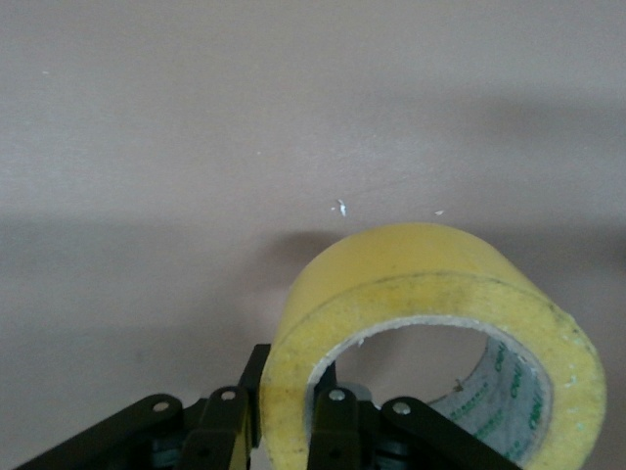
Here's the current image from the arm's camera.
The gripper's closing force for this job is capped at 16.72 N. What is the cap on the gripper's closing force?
16.72 N
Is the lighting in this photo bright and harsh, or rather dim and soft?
Rather dim and soft
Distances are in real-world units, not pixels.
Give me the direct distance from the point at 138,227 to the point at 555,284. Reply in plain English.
The straight-line distance between the point at 138,227 and the point at 555,284 is 268 millimeters.
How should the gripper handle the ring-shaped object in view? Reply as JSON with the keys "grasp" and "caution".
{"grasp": "pinch the wall of the ring with one finger inside the hole and one outside", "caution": "grip firmly enough that it does not slip or rotate, without crushing the core"}
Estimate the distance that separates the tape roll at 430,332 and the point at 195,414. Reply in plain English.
Between the tape roll at 430,332 and the point at 195,414, the distance is 157 millimeters.
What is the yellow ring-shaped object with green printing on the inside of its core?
It is a roll of tape.
